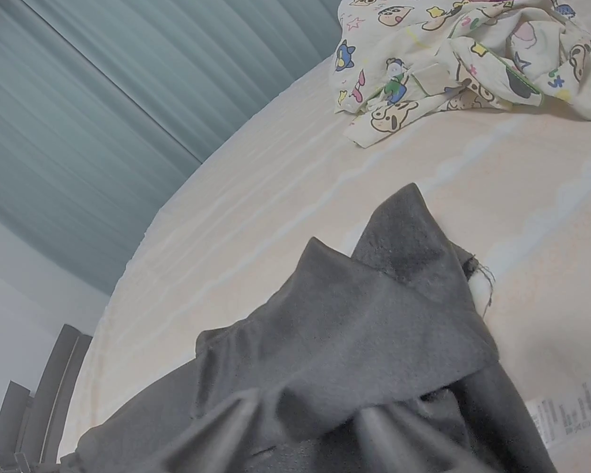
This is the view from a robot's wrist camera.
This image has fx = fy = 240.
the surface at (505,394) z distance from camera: 5.5cm
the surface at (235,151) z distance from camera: 75.5cm
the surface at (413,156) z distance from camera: 19.1cm
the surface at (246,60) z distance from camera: 125.8cm
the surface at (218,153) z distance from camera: 104.3cm
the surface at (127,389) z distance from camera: 26.4cm
